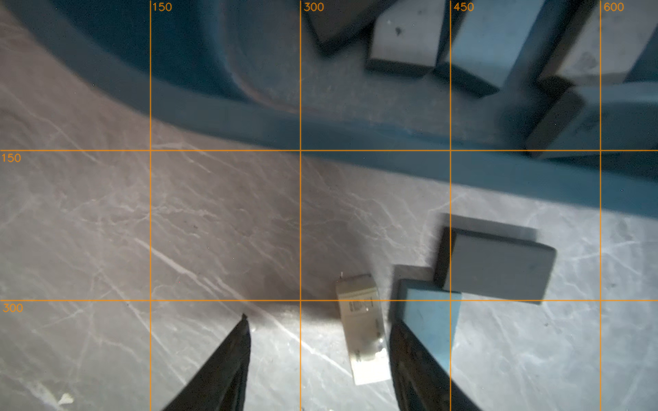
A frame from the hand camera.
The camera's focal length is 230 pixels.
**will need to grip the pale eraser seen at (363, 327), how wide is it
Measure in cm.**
Roughly 1.8 cm.

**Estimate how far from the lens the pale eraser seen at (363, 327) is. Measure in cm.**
Roughly 10.0 cm.

